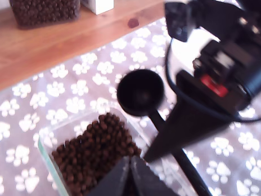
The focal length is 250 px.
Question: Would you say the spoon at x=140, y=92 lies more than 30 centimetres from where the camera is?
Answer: No.

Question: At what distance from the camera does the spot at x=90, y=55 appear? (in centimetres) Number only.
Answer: 48.8

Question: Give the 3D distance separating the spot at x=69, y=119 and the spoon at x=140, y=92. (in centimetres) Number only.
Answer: 17.5

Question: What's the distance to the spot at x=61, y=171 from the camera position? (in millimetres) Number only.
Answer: 317

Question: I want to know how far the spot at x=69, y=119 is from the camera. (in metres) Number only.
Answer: 0.381

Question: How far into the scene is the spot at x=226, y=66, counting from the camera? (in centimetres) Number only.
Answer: 19.7

